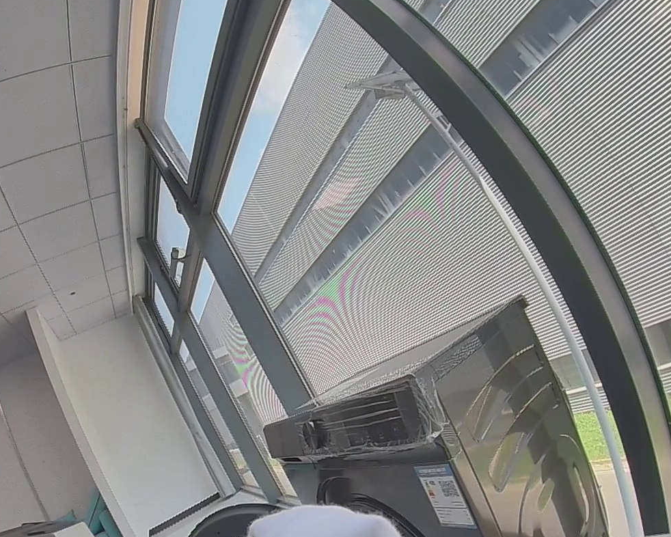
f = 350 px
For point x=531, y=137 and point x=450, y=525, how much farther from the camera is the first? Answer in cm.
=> Approx. 27.1 cm.
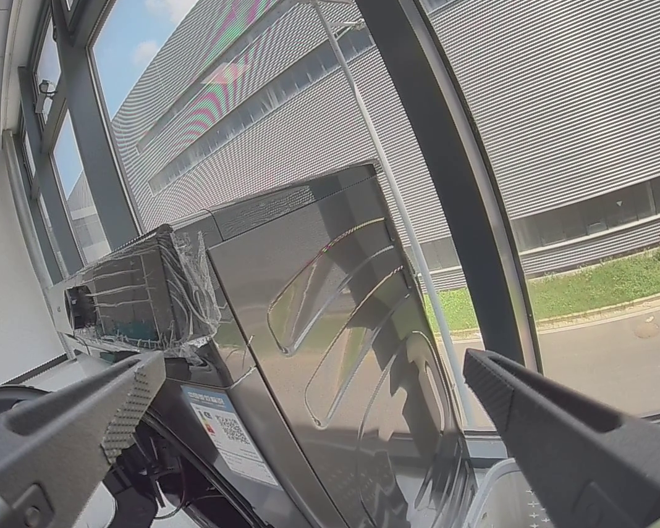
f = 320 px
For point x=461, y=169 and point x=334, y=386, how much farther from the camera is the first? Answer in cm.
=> Approx. 11.0 cm.
